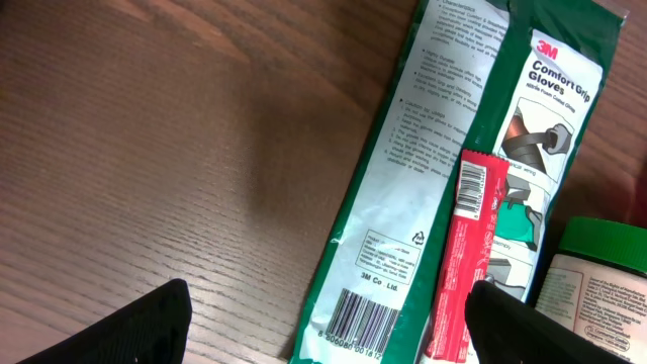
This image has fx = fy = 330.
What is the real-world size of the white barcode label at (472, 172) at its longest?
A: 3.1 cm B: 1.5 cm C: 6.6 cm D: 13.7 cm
A

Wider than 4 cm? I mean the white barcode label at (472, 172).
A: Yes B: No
B

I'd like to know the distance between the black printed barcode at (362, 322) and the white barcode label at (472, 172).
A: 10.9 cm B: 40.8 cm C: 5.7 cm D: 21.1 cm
A

